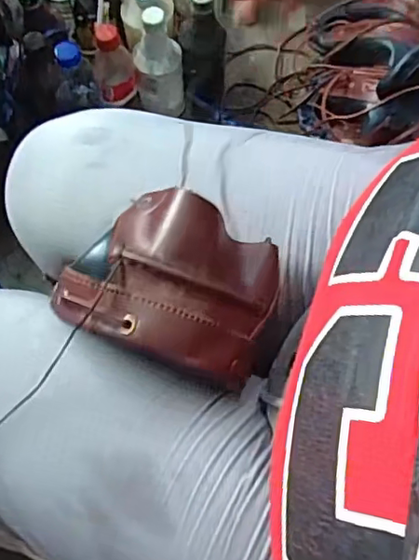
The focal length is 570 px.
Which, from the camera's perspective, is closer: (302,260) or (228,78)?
(302,260)

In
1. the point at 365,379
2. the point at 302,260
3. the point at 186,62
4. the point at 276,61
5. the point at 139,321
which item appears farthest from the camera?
the point at 276,61

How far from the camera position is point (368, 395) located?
0.202 meters

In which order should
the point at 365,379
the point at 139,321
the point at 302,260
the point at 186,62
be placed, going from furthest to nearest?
the point at 186,62 → the point at 302,260 → the point at 139,321 → the point at 365,379

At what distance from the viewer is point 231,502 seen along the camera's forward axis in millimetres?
281

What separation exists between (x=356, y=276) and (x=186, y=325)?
87mm

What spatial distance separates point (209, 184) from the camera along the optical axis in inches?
13.88

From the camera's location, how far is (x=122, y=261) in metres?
0.281

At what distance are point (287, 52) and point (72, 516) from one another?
79.4cm

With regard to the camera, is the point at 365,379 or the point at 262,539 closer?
the point at 365,379

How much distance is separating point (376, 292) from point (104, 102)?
0.649m

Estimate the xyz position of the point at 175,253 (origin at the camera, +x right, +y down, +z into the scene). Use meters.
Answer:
(-0.017, -0.013, 0.277)

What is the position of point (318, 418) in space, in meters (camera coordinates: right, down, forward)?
(0.041, 0.052, 0.216)

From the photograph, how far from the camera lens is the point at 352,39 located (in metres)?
0.761

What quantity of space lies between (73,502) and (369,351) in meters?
0.174

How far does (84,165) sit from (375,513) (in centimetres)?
26.4

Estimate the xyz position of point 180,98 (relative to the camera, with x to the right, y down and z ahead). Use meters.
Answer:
(-0.043, -0.263, 0.827)

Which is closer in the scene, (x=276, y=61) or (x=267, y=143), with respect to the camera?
(x=267, y=143)

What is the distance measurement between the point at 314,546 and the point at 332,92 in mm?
665

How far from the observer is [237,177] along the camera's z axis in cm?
35.6

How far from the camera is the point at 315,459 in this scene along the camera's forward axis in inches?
8.33

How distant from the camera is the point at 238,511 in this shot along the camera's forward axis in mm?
280

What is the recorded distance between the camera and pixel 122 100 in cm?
76.9
